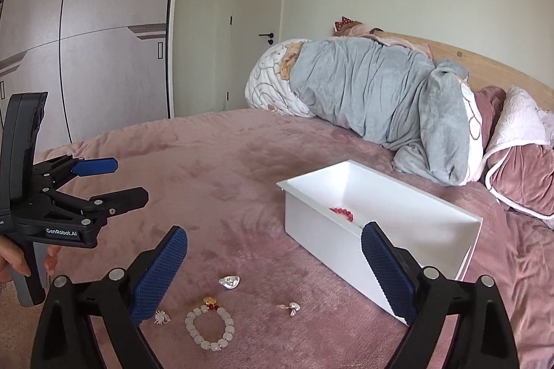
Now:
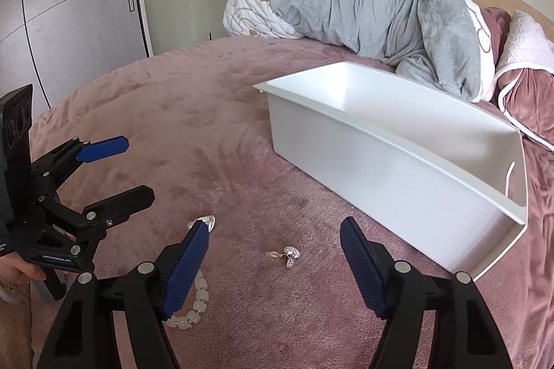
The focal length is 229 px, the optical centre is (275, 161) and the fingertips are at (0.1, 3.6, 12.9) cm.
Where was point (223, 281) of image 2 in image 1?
[245, 321]
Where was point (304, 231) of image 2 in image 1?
[304, 293]
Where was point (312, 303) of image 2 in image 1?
[306, 339]
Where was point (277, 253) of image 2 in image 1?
[285, 306]
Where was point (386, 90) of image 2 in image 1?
[378, 189]
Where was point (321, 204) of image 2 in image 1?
[317, 275]
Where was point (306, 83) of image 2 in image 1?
[315, 182]
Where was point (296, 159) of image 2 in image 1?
[301, 240]
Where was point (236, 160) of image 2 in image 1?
[255, 236]
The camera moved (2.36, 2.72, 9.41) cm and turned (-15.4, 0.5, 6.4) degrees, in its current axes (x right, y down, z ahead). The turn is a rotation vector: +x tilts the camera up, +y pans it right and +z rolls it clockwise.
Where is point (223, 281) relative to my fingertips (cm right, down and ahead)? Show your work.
Match in image 1: (245, 321)
Lens distortion: too large to triangulate
Depth by eye ≈ 16.8 cm
Right of the camera ≈ -4.3 cm
Down from the camera ≈ 10.0 cm
Offset = (right, down, depth) − fingertips = (-4.3, 10.0, 16.8) − (0.1, 3.6, 12.9) = (-4.4, 6.4, 3.9) cm
Would closing now pinch that exact spot? no
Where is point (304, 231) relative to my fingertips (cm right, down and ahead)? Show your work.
Match in image 1: (304, 293)
Lens distortion: too large to triangulate
Depth by eye ≈ 20.5 cm
Right of the camera ≈ 2.8 cm
Down from the camera ≈ 6.5 cm
Offset = (right, down, depth) − fingertips = (2.8, 6.5, 20.5) − (0.1, 3.6, 12.9) = (2.7, 2.9, 7.6) cm
Would closing now pinch that exact spot? no
